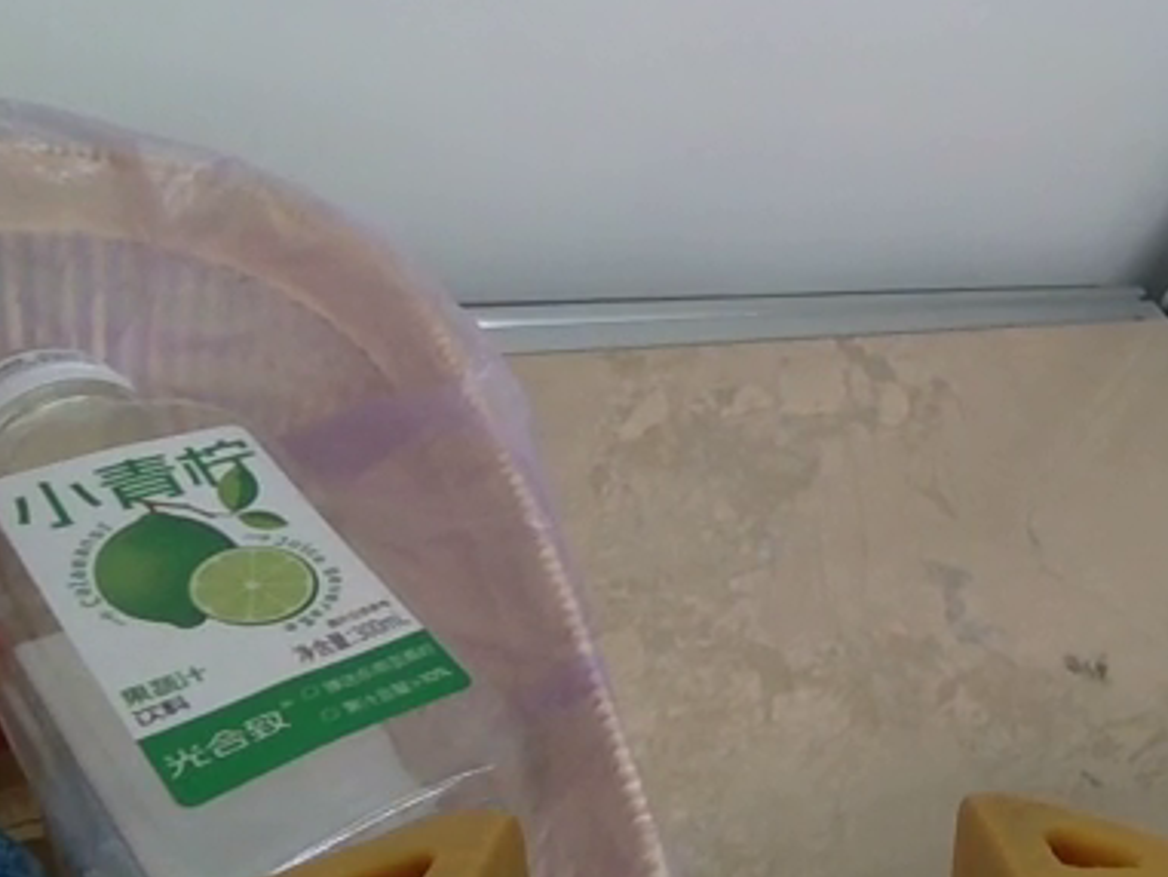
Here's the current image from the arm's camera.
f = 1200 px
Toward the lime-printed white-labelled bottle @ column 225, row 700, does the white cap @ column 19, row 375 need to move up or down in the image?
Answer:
Down
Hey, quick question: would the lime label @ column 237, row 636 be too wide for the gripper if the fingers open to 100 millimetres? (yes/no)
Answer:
No
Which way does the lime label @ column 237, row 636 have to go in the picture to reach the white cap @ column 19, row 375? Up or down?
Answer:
Up
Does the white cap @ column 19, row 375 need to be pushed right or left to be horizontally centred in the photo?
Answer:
Right
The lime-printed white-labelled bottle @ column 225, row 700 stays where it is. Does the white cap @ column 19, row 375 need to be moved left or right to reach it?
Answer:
Right
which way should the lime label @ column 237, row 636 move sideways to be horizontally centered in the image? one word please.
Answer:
Right
